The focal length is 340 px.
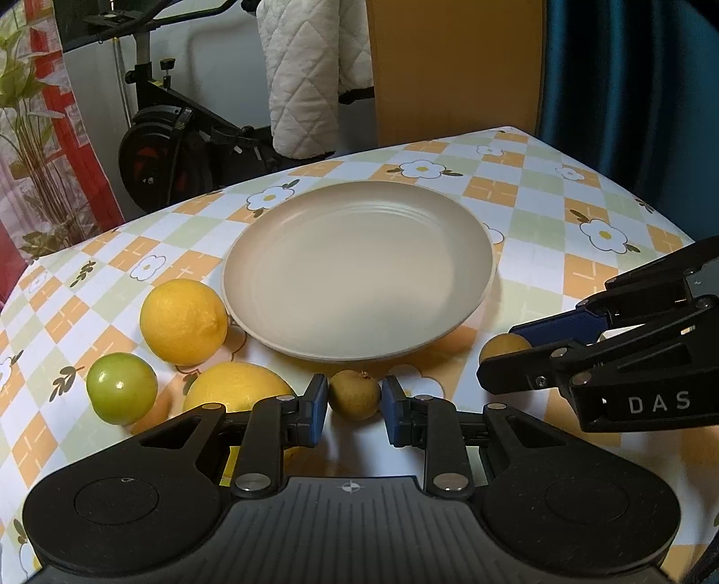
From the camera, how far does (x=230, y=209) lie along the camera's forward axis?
35.5 cm

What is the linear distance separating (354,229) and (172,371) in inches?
7.22

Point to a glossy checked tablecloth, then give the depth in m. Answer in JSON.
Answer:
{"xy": [562, 216], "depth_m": 0.281}

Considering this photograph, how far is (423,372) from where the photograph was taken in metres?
0.189

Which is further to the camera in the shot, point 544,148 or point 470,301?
point 544,148

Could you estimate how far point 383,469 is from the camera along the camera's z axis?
0.153m

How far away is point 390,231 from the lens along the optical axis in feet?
0.904

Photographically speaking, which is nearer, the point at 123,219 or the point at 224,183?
the point at 123,219

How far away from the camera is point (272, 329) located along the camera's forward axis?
214 millimetres

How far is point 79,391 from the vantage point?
19.7 centimetres

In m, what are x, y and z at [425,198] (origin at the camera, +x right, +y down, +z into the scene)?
(0.065, -0.092, 0.279)

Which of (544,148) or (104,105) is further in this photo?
(104,105)

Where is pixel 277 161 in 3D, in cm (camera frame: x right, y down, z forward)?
(-22.8, -43.7, 94.6)

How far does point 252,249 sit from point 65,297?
25.5 centimetres

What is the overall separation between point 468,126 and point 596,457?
62.1 centimetres

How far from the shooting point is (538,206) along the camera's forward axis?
29.6 centimetres

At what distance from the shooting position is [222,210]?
0.355 metres

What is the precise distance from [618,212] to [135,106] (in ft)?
5.419
